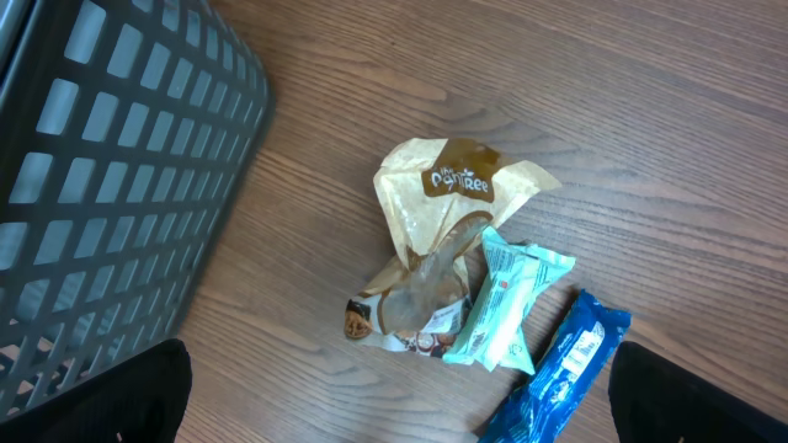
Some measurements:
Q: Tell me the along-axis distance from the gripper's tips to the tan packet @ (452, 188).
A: 0.222 metres
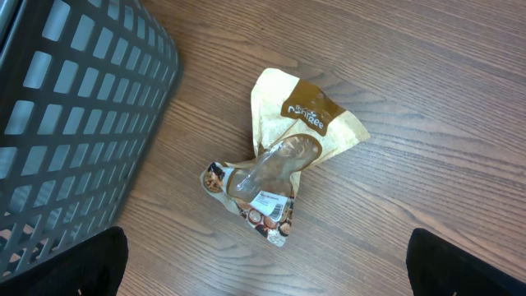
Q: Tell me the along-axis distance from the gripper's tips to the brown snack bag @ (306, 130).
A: 0.234 metres
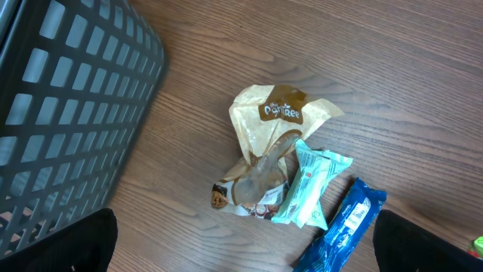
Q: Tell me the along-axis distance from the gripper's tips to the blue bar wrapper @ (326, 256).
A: 0.161 metres
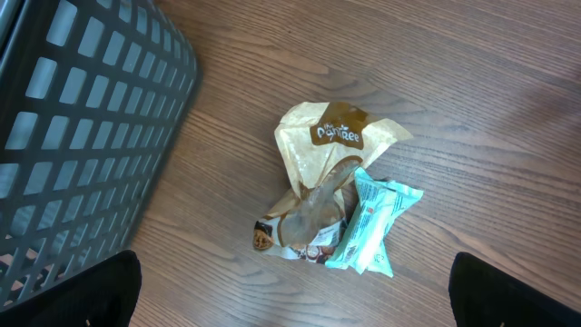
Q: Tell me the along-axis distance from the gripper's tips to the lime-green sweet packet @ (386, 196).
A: 0.222 metres
